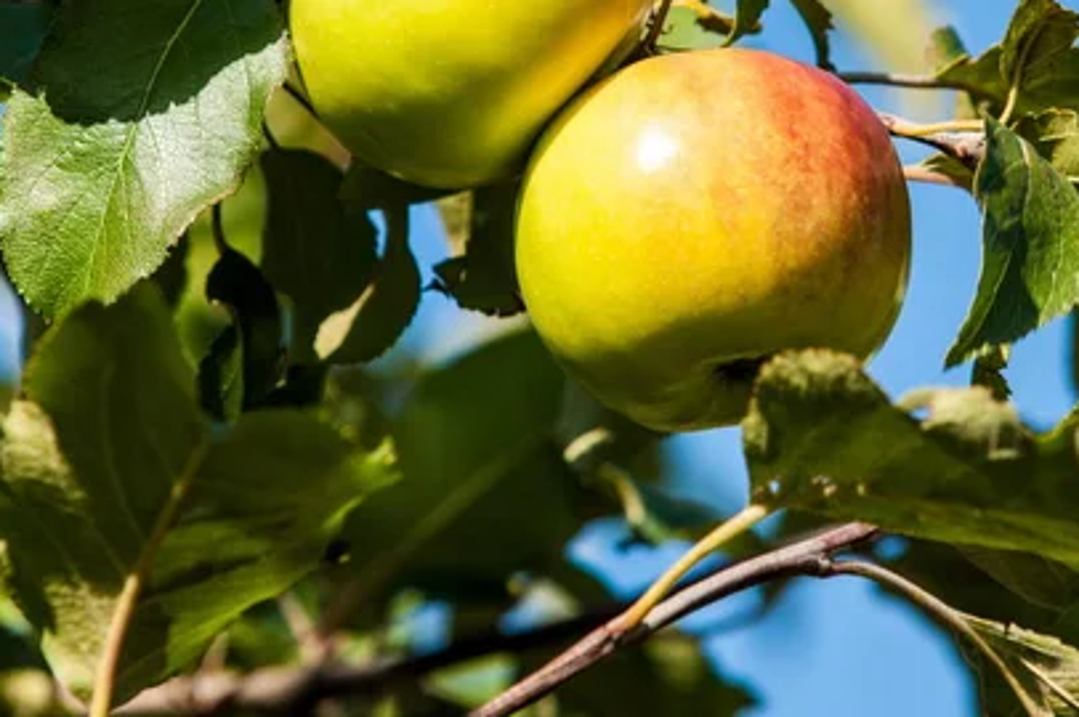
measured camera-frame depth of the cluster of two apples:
50.5 centimetres
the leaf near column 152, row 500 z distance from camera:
55.4 centimetres
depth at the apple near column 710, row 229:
49.2 centimetres
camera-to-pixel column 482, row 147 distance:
52.1 centimetres
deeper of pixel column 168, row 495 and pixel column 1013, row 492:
pixel column 168, row 495
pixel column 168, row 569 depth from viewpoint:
56.1 centimetres
